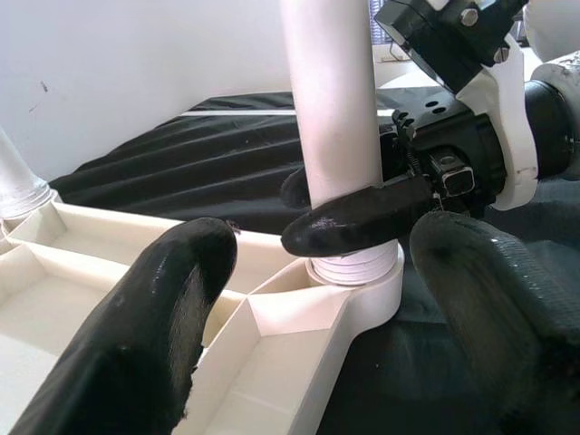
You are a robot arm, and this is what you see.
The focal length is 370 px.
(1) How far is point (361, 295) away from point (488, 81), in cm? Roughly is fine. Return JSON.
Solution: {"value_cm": 13}
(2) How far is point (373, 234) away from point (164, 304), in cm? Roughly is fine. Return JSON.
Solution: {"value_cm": 11}
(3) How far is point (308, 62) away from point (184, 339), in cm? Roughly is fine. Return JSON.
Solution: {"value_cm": 14}
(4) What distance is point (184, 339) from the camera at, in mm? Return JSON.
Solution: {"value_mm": 67}
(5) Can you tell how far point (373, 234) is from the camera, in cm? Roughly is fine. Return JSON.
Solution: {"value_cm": 16}
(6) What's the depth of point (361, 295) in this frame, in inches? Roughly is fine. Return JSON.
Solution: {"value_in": 8}
